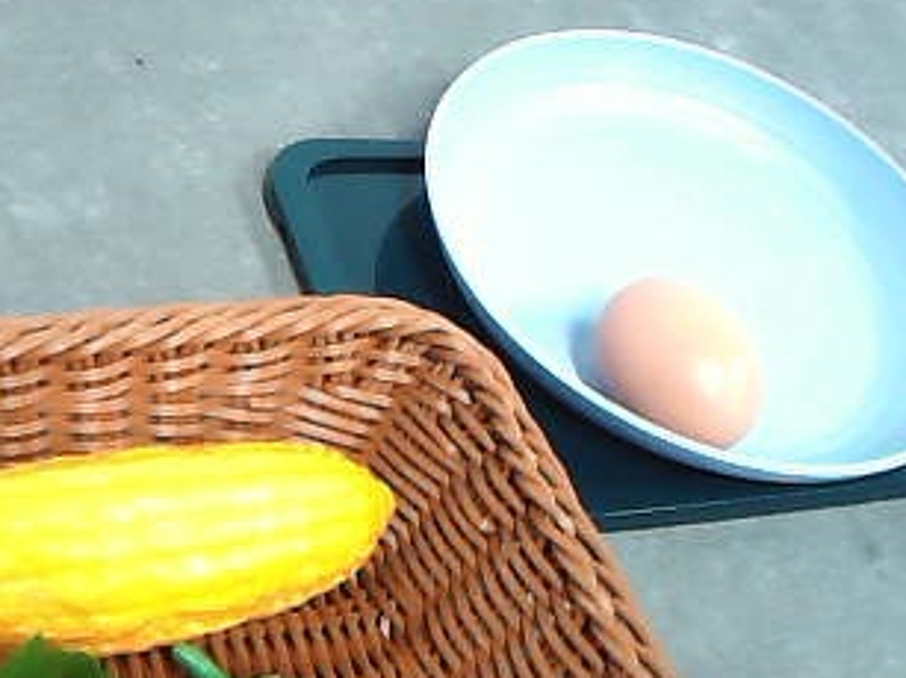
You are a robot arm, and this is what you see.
[request] How wide does the hand have to open to take the egg?
A. 0.105 m
B. 0.054 m
C. 0.014 m
D. 0.028 m
[reply] B
[request] Looking at this photo, what's the depth of the basket?
A. 1.212 m
B. 0.626 m
C. 0.167 m
D. 0.324 m
[reply] D
[request] How far is the egg from where the picture was taken?
A. 0.093 m
B. 0.400 m
C. 0.193 m
[reply] B
